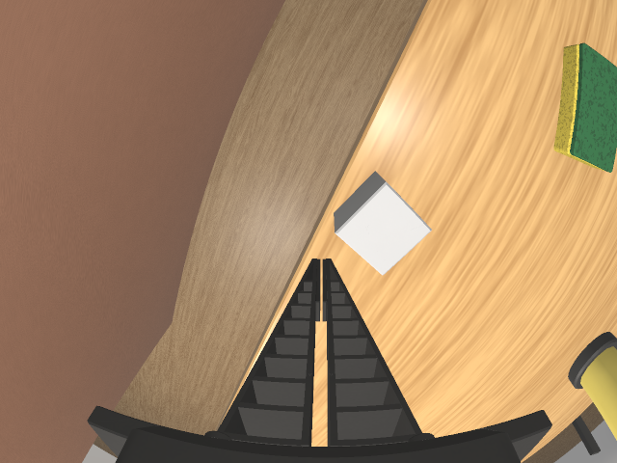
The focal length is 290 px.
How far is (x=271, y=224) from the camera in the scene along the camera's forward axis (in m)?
1.11

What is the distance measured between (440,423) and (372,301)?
0.22 m

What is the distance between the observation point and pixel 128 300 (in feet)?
2.38

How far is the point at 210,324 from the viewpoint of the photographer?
131.4 cm

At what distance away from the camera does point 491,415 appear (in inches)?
10.74

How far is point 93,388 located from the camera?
601mm

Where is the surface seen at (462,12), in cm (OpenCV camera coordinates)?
(10.3, -14.7, 13.7)

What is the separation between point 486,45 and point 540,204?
12.8cm

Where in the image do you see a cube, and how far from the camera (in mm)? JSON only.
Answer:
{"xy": [379, 224], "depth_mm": 154}

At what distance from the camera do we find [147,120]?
1.593 feet

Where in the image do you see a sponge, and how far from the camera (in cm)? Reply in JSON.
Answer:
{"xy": [589, 107], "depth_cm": 12.4}

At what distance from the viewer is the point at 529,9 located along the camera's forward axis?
0.13 metres

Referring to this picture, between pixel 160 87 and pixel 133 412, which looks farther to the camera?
pixel 133 412

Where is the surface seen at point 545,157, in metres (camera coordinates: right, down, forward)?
(0.180, -0.056, 0.166)

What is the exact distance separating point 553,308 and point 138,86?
0.66m

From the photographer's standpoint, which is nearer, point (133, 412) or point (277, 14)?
point (277, 14)

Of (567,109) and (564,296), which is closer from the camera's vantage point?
(567,109)

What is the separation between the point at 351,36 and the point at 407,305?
96.9cm

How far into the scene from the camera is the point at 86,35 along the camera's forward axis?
0.23m
